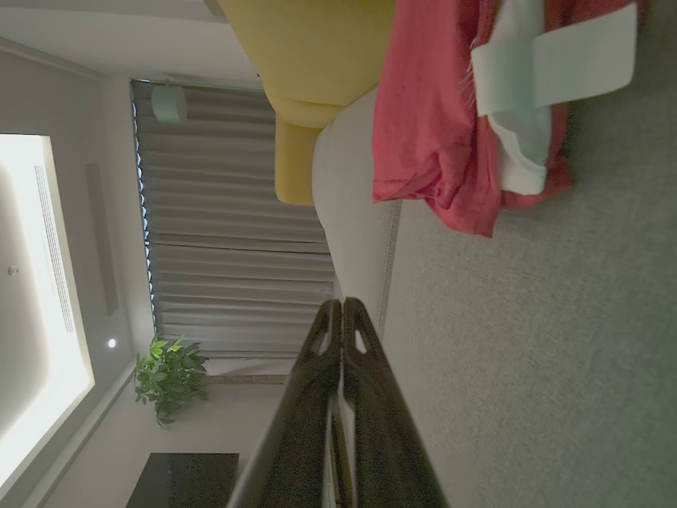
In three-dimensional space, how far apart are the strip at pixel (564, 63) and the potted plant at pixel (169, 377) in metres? 3.66
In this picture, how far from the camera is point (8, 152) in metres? 2.27
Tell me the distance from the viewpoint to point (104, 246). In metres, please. 3.41
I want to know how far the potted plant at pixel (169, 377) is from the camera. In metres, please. 3.15
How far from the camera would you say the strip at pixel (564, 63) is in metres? 0.13
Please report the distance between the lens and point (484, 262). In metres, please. 0.20
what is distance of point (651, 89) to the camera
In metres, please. 0.12
